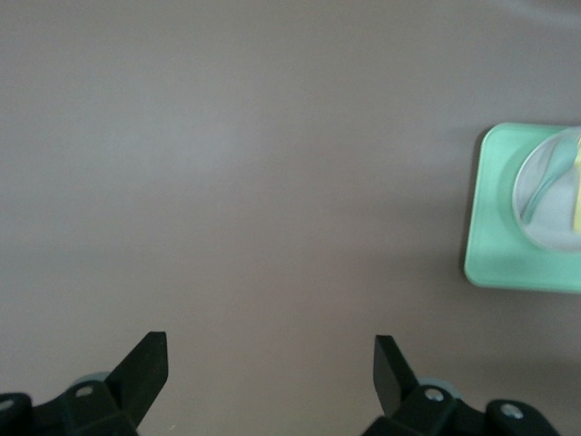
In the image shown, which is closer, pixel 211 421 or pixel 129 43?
pixel 129 43

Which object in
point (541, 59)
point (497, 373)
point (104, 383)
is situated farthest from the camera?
point (497, 373)

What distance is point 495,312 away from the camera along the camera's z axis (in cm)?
60.5

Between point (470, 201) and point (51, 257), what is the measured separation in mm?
727

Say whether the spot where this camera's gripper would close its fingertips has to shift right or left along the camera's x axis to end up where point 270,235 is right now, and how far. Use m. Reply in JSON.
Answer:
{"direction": "left", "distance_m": 0.028}

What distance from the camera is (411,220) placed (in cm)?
58.8

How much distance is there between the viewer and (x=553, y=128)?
0.56 meters

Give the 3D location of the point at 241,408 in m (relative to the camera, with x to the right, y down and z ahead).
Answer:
(-0.094, 0.341, 0.641)

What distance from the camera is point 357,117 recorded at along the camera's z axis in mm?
568

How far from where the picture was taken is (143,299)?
24.34 inches

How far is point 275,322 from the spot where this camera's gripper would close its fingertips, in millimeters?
467

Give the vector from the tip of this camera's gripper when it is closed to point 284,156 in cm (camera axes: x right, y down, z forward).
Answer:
(-0.4, -16.9, 41.5)

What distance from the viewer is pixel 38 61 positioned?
1.868 ft

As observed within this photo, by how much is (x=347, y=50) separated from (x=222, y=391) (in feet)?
2.04

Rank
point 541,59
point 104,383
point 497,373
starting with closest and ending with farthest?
point 104,383 < point 541,59 < point 497,373

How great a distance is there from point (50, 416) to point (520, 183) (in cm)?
64.8

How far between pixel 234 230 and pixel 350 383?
0.34m

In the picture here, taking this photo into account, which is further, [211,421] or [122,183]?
[211,421]

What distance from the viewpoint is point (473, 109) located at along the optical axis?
0.56 metres

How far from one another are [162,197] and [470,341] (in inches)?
23.22

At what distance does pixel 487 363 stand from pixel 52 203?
808 mm

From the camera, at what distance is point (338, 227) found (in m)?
0.59

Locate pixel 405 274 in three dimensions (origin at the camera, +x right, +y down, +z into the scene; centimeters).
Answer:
(19.1, 9.0, 60.0)

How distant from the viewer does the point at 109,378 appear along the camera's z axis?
4.60 inches

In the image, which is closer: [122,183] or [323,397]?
[122,183]

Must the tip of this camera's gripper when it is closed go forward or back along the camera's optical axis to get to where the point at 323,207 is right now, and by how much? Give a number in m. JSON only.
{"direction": "forward", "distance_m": 0.425}

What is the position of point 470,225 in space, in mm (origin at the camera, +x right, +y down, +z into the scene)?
(296, 6, 585)
